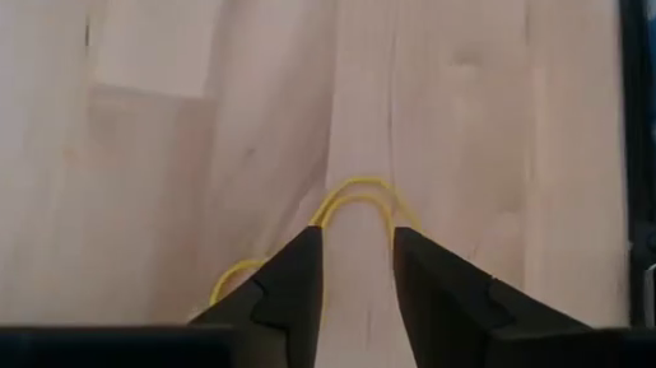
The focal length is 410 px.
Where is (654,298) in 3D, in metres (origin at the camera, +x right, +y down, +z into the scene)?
(0.139, 0.049, 0.177)

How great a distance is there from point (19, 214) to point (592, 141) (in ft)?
0.790

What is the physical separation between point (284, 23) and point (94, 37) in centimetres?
7.3

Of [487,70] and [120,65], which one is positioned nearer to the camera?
[120,65]

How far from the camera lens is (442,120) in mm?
180

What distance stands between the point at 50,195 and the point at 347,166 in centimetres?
10.8

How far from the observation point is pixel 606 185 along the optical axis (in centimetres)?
19.4

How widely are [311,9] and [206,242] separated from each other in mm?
105

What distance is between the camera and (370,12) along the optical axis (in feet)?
0.591

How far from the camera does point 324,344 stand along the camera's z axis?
15.5cm

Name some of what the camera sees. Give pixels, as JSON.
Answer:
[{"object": "yellow band", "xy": [350, 199]}]

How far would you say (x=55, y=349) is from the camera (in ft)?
0.114

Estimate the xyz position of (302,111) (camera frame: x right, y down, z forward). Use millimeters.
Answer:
(-10, -29, 167)

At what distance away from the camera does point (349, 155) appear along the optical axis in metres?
0.168

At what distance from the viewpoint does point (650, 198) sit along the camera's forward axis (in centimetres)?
19.5

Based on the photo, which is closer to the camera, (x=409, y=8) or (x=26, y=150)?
(x=26, y=150)

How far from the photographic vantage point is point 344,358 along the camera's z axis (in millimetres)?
156
